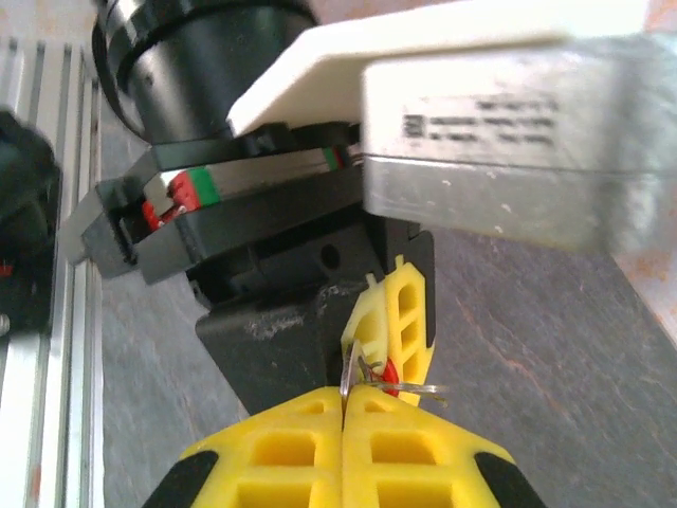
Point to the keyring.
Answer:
[402, 387]

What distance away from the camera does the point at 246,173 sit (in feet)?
0.263

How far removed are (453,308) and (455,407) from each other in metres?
0.118

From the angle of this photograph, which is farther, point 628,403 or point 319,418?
point 628,403

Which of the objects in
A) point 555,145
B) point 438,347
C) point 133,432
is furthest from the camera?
point 438,347

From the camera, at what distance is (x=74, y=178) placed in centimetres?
45.1

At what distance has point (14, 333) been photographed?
353mm

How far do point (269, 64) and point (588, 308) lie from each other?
60.0cm

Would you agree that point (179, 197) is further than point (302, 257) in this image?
No

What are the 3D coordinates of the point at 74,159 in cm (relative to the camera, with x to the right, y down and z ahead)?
(-30.3, -10.3, 46.3)

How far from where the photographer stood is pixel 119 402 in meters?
0.348

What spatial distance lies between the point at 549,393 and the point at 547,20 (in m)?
0.517

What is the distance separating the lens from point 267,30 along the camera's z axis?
100mm

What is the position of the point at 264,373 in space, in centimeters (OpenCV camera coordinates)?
(-2.0, 3.2, 10.8)

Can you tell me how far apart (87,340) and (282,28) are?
0.366 m

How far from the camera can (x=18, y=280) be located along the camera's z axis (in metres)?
0.371

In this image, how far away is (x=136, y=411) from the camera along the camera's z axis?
34.8cm

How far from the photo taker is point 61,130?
47.9 centimetres
